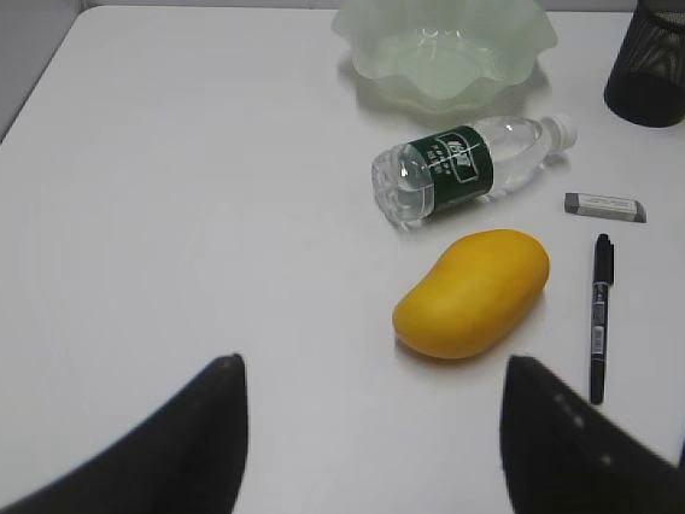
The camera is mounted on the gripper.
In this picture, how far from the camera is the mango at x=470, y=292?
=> 0.364 metres
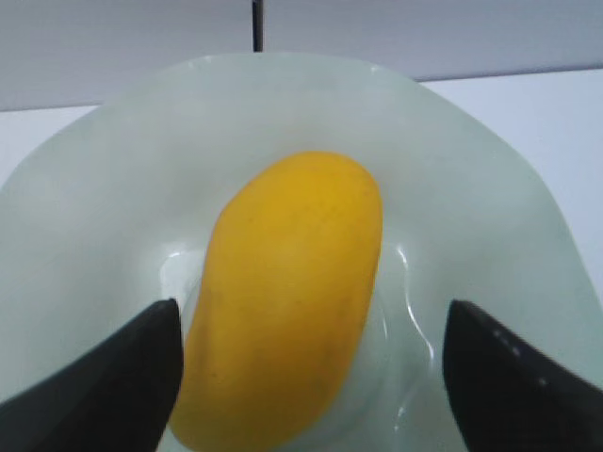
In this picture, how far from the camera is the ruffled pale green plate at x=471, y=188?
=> 0.179 metres
